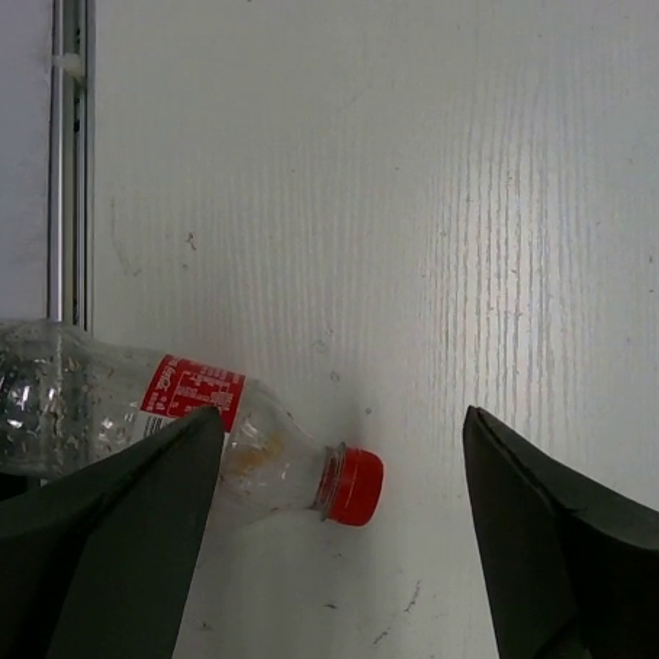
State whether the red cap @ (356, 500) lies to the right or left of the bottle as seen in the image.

right

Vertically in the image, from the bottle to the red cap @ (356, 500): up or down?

down

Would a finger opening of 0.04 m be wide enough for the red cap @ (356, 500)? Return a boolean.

True

